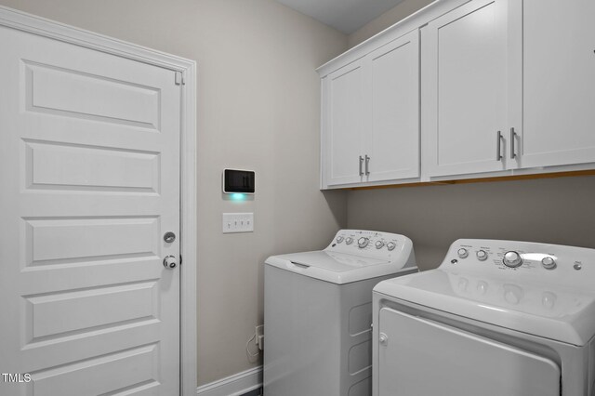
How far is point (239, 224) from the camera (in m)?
1.98
